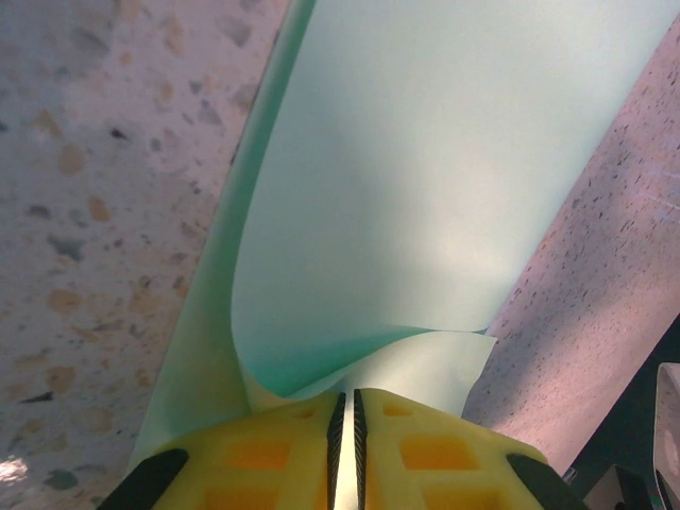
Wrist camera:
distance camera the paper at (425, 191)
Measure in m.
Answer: Close to 0.078 meters.
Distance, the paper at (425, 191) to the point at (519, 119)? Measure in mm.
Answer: It comes to 27 millimeters.
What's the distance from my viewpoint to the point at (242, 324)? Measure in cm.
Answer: About 6.7 centimeters.
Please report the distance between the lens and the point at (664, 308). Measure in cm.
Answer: Close to 36.3 centimeters.
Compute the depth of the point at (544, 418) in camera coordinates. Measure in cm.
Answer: That's 25.9 centimeters.
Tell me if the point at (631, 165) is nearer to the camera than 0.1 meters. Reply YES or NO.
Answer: NO
